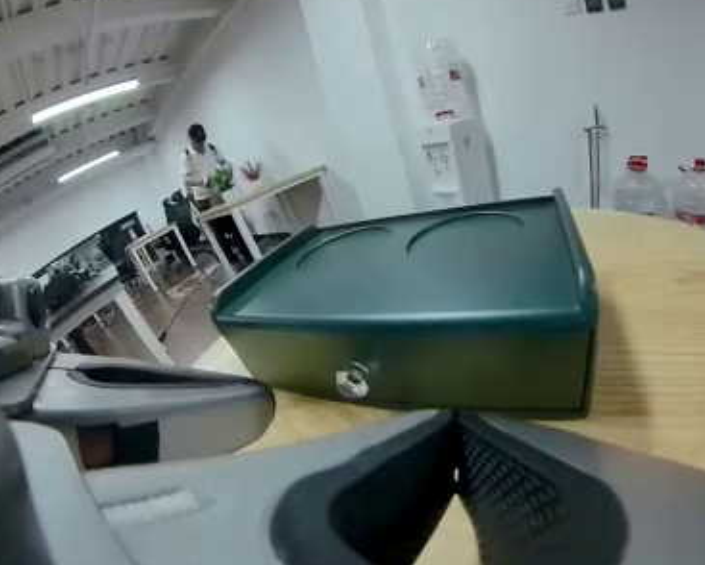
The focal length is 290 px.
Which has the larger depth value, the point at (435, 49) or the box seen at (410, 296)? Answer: The point at (435, 49)
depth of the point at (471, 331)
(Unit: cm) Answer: 10.6 centimeters
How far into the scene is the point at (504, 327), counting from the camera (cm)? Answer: 9.8 centimeters
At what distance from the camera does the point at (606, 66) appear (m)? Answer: 0.844 meters
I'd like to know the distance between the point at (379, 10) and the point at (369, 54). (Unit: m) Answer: 0.329 meters
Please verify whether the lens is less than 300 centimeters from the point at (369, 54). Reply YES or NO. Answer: YES
